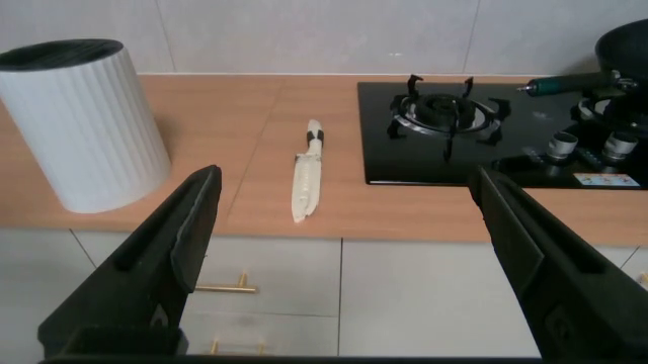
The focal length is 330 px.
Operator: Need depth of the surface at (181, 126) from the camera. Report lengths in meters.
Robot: It's about 0.637 meters away.
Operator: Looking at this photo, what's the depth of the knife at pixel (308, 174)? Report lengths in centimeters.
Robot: 50.0 centimeters.
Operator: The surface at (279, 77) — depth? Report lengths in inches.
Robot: Maybe 33.1 inches.
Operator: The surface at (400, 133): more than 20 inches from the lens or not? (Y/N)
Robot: Y
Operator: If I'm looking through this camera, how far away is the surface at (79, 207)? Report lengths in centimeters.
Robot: It's about 46.7 centimeters away.
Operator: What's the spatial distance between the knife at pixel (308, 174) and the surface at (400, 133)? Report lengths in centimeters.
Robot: Estimated: 21.8 centimeters.
